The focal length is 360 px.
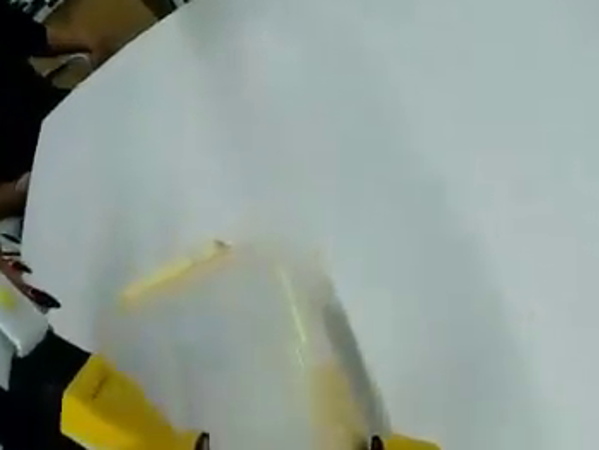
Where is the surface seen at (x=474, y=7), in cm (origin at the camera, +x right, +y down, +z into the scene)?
(15.5, -19.6, 25.0)

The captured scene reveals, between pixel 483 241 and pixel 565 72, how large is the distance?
6.40 inches

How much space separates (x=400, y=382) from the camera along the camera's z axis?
166 mm

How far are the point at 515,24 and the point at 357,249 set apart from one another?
0.790 ft

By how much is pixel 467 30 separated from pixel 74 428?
34.4 centimetres

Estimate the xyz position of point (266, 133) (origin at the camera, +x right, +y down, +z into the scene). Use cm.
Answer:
(-2.3, -6.8, 25.9)

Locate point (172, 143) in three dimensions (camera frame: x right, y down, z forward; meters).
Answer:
(-0.108, -0.072, 0.293)

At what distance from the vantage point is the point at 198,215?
0.25 metres

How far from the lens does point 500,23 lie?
0.23m

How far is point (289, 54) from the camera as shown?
0.29m

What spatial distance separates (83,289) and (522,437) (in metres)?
0.33

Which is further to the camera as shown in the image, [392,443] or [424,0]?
[424,0]

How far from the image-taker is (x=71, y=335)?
0.830ft

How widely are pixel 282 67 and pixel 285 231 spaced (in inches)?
5.94

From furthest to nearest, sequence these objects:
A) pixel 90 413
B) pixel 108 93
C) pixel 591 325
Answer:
1. pixel 108 93
2. pixel 591 325
3. pixel 90 413

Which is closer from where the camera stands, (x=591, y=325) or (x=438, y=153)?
(x=591, y=325)

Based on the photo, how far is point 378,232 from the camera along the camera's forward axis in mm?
202

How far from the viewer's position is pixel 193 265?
0.23m

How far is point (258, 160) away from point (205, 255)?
0.248ft

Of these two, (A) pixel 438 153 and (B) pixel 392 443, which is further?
(A) pixel 438 153

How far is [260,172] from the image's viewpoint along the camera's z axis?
0.807 feet

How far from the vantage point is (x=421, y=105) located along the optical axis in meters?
0.23

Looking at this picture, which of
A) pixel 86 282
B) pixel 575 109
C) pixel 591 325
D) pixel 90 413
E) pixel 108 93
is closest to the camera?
pixel 90 413
